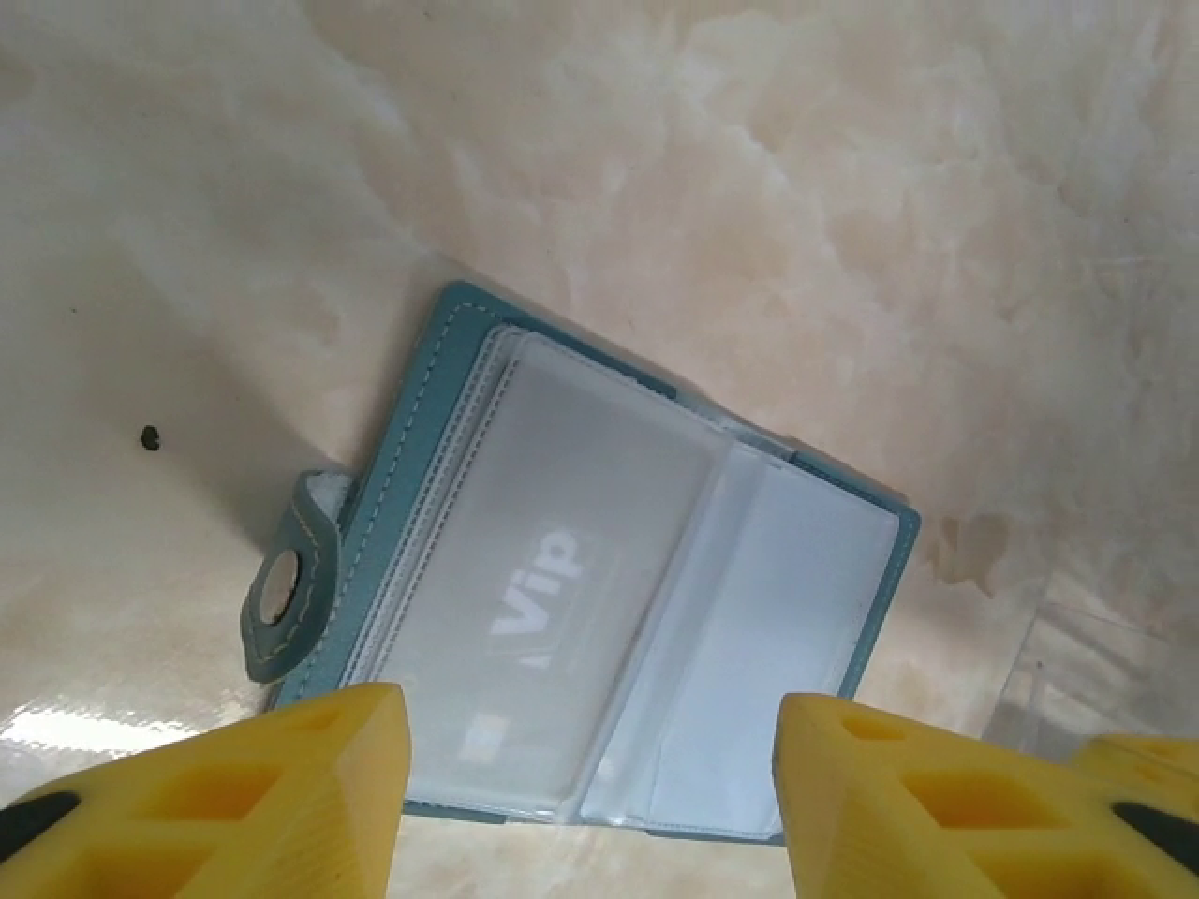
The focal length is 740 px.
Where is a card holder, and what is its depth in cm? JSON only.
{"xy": [596, 575], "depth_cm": 15.9}
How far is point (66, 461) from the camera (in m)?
0.115
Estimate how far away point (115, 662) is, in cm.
12.3
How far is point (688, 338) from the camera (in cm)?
17.0
